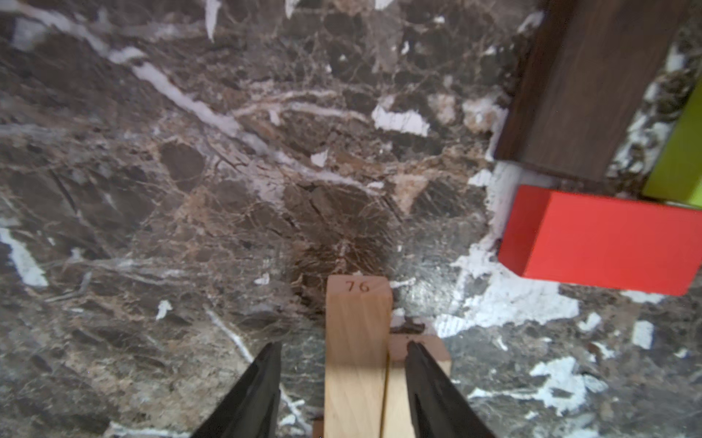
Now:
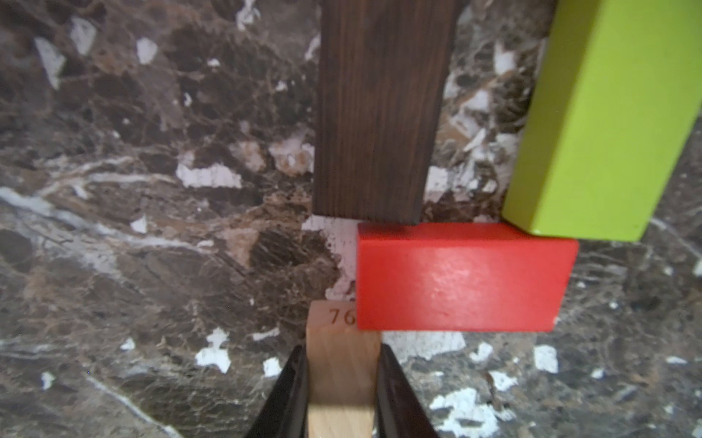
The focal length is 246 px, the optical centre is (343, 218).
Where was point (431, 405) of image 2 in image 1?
[531, 372]
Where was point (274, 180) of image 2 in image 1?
[458, 134]
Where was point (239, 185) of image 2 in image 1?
[425, 134]
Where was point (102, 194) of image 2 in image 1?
[294, 123]
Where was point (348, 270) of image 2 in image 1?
[496, 228]
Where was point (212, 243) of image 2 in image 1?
[382, 185]
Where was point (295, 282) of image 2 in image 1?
[446, 234]
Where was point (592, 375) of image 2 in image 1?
[677, 354]
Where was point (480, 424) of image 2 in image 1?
[570, 395]
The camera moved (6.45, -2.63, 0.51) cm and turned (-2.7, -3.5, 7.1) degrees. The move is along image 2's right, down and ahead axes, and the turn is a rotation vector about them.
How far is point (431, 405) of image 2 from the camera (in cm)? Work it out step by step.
In image 1: (531, 372)
Lens distortion: small, but non-square pixels can throw off triangulation
Estimated depth ≈ 10.7 cm
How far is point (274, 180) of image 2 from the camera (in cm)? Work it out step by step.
In image 1: (458, 134)
Lens distortion: small
Without the rotation = (458, 134) rotated by (2.7, 3.5, -7.1) degrees = (467, 103)
Parallax in x = 467 - 274 = 193 px
Pixels from centre = 467 - 343 = 124 px
Depth = (focal length × move right - pixels from centre × move ahead) / parallax = (246 × 6.45 - 124 × 0.51) / 193 = (1586.7 - 63.24) / 193 = 1523.46 / 193 = 7.9 cm
